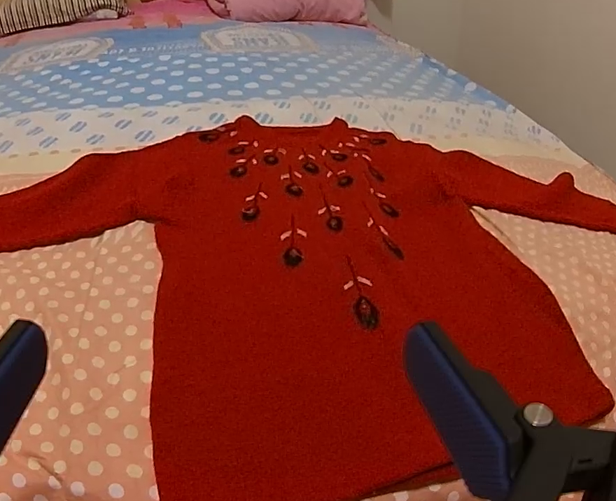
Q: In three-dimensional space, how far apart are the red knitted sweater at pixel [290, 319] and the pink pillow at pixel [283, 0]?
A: 52.0 inches
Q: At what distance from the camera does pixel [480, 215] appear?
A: 18.8 inches
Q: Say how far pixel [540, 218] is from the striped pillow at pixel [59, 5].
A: 65.5 inches
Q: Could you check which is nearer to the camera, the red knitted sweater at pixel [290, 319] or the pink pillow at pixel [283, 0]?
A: The red knitted sweater
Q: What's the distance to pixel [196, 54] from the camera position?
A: 35.5 inches
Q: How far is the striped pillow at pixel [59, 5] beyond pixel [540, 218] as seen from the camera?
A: 28.8 inches
